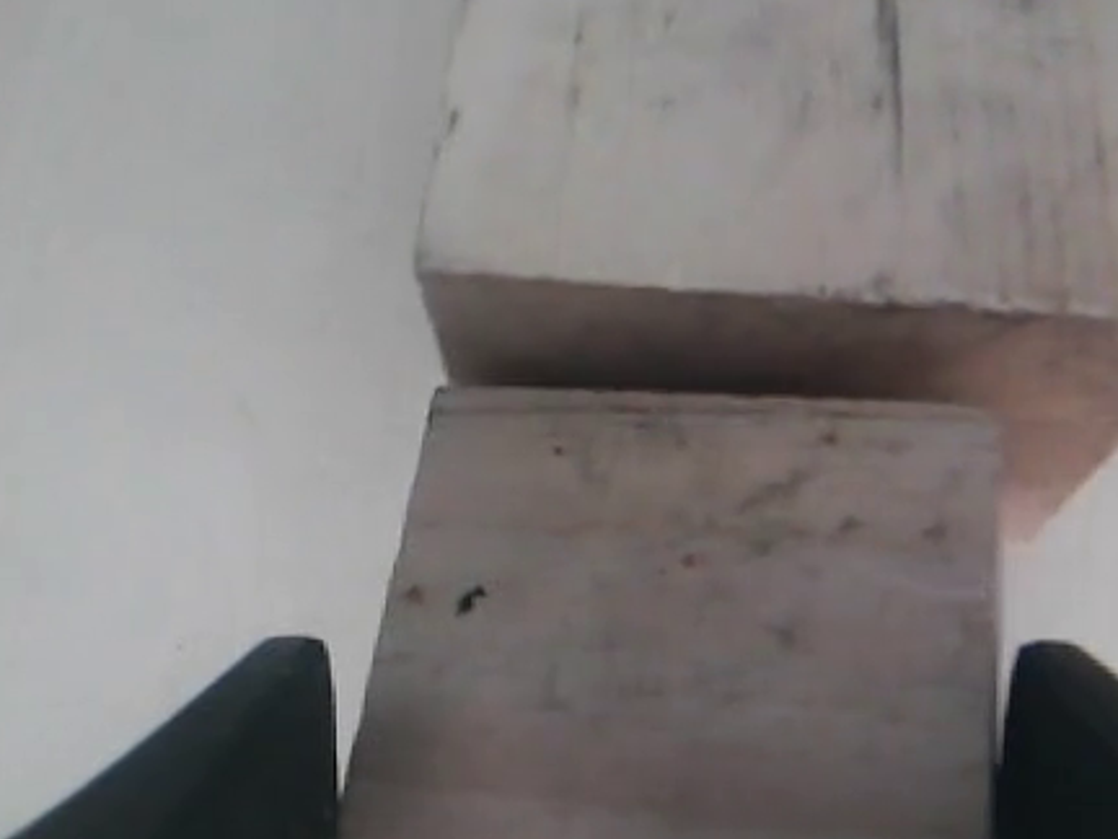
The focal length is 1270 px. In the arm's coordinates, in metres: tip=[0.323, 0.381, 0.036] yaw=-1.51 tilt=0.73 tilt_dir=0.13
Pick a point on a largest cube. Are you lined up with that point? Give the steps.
Largest cube: at (837, 55)
Going straight down, the gripper lands at: (658, 720)
Gap right in the picture ≈ 0.018 m
Gap up in the picture ≈ 0.063 m
Picture right, in the arm's axes = (cos(yaw), sin(yaw)) = (cos(-1.51), sin(-1.51)) = (0.061, -0.998)
Picture up, in the arm's axes = (-sin(yaw), cos(yaw)) = (0.998, 0.061)
Move = gap right * picture right + gap up * picture up = 0.018 * (0.061, -0.998) + 0.063 * (0.998, 0.061) = (0.064, -0.014) m
Goal = tip + move = (0.323, 0.381) + (0.064, -0.014) = (0.387, 0.367) m
Distance to move = sqrt(0.064^2 + (-0.014)^2) = 0.066 m
Lined up (within 0.02 m)? 0.066 >= 0.02, so no
